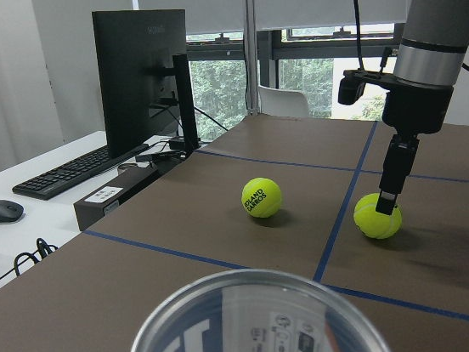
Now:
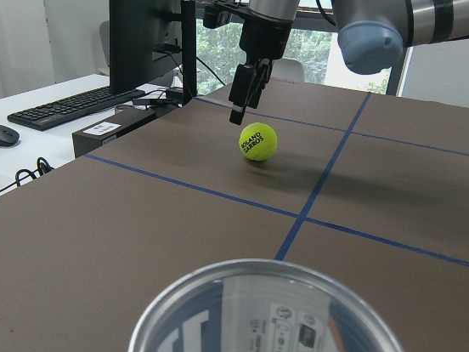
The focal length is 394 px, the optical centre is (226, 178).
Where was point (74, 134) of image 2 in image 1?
[75, 205]
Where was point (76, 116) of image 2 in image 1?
[80, 180]
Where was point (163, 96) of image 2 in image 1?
[166, 148]
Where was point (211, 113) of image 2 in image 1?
[213, 165]
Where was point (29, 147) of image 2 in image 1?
[33, 220]
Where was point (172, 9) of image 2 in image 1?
[165, 65]
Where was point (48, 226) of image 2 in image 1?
[43, 326]
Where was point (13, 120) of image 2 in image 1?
[18, 191]
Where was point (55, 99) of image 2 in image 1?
[60, 164]
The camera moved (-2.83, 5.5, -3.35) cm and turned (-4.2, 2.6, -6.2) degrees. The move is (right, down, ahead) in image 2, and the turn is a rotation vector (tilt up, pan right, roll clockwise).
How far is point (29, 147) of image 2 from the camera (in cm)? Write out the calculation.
Same point in image 1: (33, 220)
Lens distortion: small
Corrected for the turn = (33, 220) rotated by (4.2, -2.6, 6.2) degrees = (9, 169)
Disparity in y = 169 - 147 = 22 px
Pixels from centre = 169 - 178 = -9 px
Depth = (focal length × move down - pixels from centre × move ahead) / disparity = (394 × 5.5 - (-9) × (-3.35)) / 22 = (2167 - 30.15) / 22 = 2136.85 / 22 = 97.1 cm
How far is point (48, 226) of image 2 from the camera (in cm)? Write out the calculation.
Same point in image 1: (43, 326)
Lens distortion: small
Corrected for the turn = (43, 326) rotated by (4.2, -2.6, 6.2) degrees = (12, 276)
Disparity in y = 276 - 226 = 50 px
Pixels from centre = 276 - 178 = 98 px
Depth = (focal length × move down - pixels from centre × move ahead) / disparity = (394 × 5.5 - 98 × (-3.35)) / 50 = (2167 - (-328.3)) / 50 = 2495.3 / 50 = 49.9 cm
